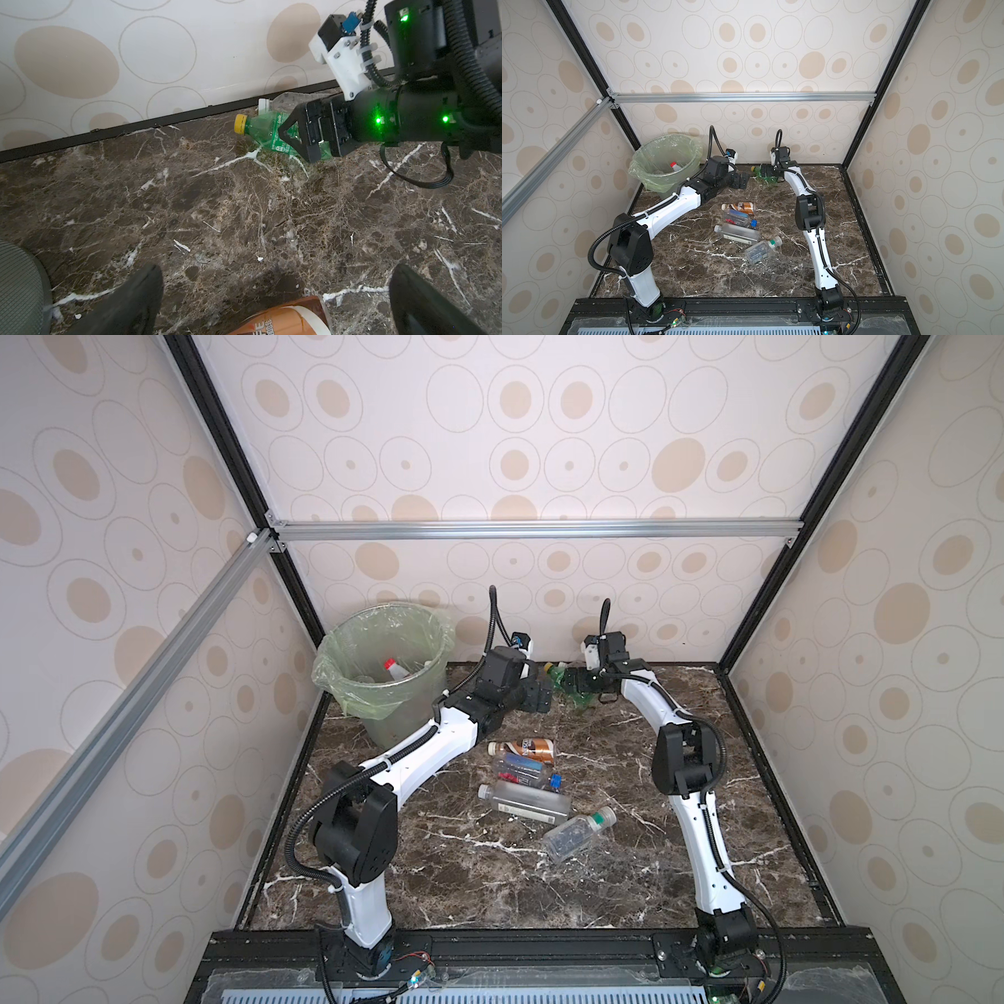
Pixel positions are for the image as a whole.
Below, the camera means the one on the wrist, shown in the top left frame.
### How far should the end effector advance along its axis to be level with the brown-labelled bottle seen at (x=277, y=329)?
Roughly 63 millimetres ahead of the tips.

